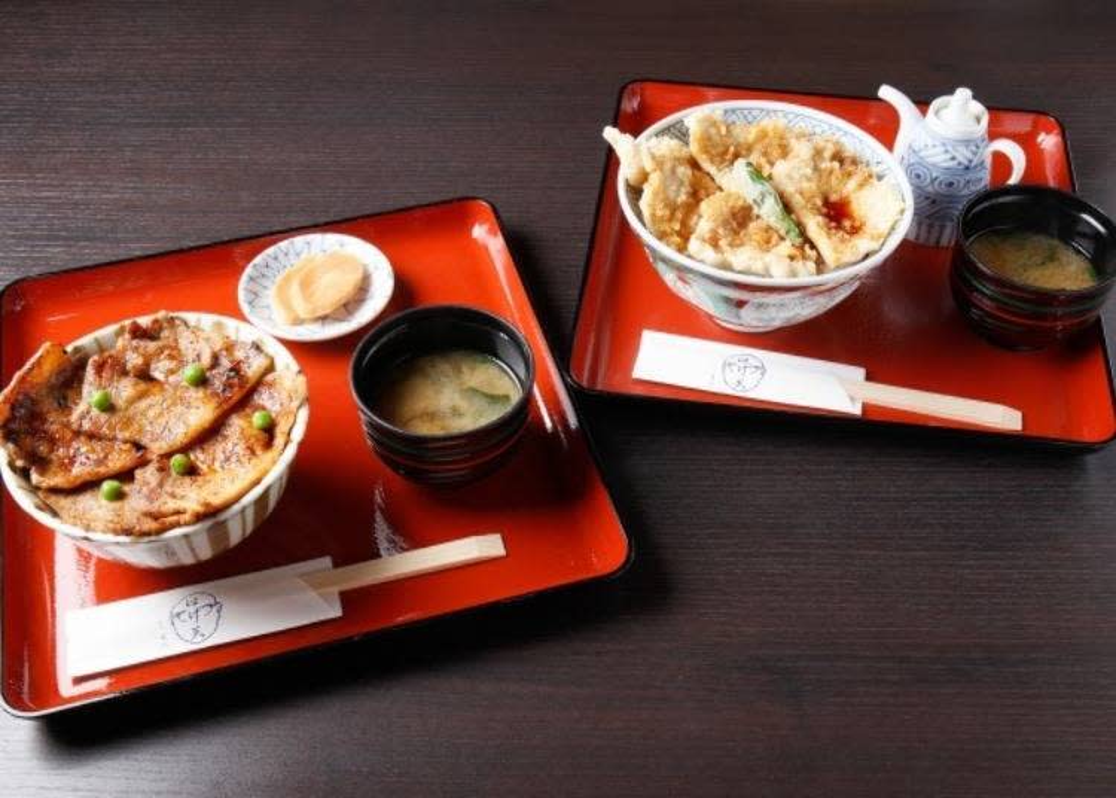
Give me the longest visible dimension of the small white dish. [cm] No need to be exact.

10

Grasp planning: width of the black miso soup bowl at (429, 341) (cm)? No need to be exact.

10

Do you know how wide the white ceramic bowl at (765, 291) is (cm)? No need to be exact.

14

